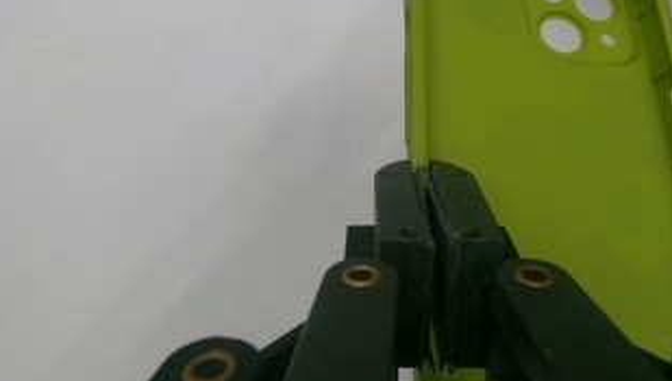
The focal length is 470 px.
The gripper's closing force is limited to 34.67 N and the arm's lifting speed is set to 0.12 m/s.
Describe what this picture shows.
A black two-jaw gripper is closed around the edge of a lime-green phone case that lies on a plain white surface.

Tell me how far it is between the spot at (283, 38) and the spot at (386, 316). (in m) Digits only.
0.227

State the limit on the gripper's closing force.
The gripper's closing force is limited to 34.67 N.

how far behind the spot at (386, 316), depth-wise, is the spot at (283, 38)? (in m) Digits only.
0.200

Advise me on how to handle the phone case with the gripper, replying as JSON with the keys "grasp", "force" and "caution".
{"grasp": "pinch the thin side wall between the two jaws", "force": "light to moderate", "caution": "lift slowly, since the case may bend or twist when held by one edge"}

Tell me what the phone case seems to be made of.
It seems to be made of a soft, flexible material such as silicone or rubbery plastic.

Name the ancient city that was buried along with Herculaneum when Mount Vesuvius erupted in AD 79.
The city was Pompeii.

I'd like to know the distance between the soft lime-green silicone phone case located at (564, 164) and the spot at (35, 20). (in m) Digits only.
0.319

